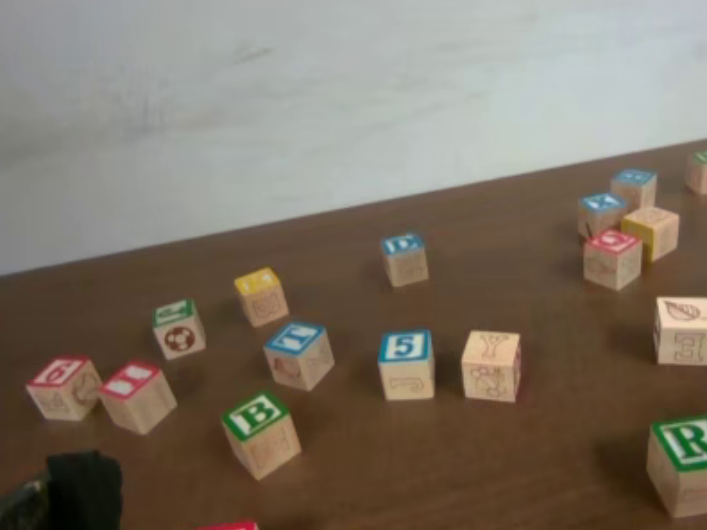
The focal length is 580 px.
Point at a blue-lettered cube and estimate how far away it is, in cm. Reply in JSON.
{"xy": [408, 351], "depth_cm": 34.9}
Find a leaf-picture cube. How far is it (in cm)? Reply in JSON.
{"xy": [256, 287], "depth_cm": 44.4}
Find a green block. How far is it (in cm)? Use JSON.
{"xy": [695, 441], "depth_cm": 26.3}
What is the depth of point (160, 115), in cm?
55.0
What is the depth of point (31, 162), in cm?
55.3
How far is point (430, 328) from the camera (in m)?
0.417
